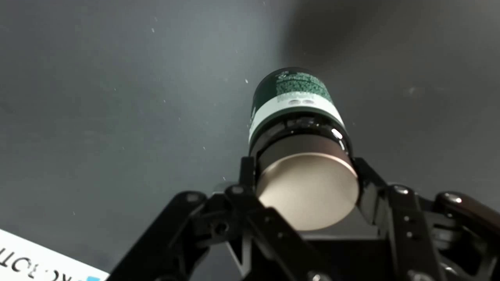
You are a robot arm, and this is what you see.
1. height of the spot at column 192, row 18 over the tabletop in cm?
about 0.0 cm
